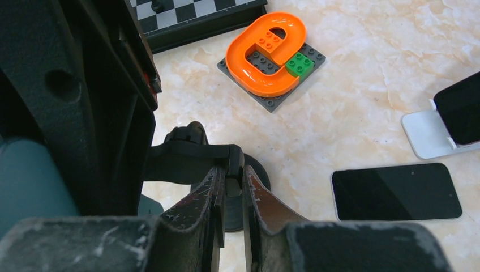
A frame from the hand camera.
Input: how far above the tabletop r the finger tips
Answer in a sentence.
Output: I'd estimate 20.9 cm.
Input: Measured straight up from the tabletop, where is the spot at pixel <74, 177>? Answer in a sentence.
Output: Its height is 28.6 cm.
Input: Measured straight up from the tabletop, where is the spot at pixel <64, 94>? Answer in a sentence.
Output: Its height is 30.0 cm.
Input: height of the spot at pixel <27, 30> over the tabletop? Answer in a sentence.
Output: Its height is 31.5 cm.
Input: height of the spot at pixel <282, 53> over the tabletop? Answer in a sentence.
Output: Its height is 2.5 cm.
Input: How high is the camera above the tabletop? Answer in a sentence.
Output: It's 35.5 cm up.
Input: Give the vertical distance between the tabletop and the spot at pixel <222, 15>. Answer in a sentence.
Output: It's 3.7 cm up.
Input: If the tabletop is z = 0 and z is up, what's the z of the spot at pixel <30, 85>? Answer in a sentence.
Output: Its height is 30.6 cm.
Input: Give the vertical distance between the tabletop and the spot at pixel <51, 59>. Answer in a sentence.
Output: It's 30.8 cm up.
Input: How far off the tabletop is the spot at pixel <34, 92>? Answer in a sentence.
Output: Its height is 30.5 cm.
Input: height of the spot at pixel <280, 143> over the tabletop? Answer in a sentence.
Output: Its height is 0.0 cm.
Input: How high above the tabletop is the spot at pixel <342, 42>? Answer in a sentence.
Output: It's 0.0 cm up.
